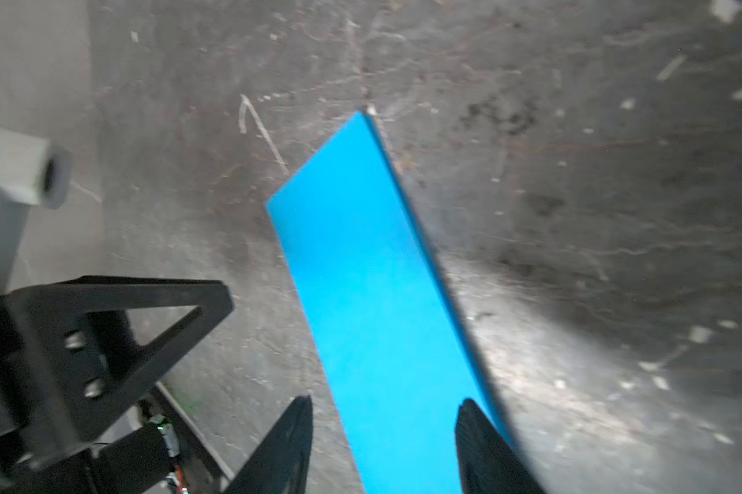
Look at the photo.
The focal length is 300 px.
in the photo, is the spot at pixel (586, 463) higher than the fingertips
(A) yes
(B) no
B
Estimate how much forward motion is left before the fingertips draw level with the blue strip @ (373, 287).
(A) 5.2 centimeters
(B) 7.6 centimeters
B
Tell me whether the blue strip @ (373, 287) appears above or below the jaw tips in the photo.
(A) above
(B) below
A
